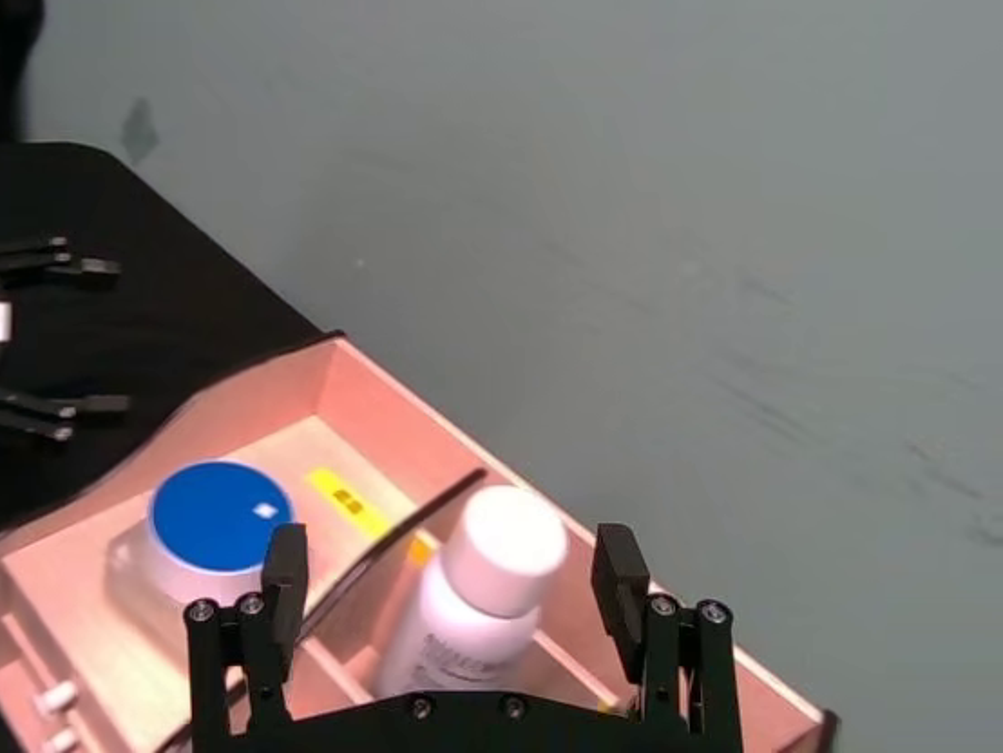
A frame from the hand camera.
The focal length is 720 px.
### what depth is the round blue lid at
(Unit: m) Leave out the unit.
0.260

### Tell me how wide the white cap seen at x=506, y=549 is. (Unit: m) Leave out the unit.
0.032

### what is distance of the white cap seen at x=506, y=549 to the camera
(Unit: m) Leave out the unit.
0.218

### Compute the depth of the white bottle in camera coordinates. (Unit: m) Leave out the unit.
0.227

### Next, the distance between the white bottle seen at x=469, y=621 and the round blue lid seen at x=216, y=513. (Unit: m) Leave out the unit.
0.100

